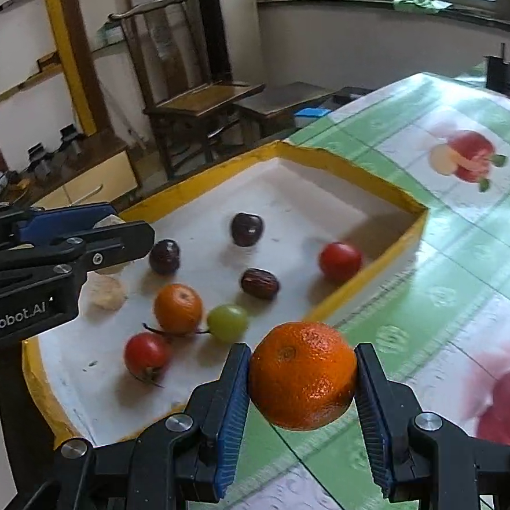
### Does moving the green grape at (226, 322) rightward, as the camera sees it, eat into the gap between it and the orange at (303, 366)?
yes

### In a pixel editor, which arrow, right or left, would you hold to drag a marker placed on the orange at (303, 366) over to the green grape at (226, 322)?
left

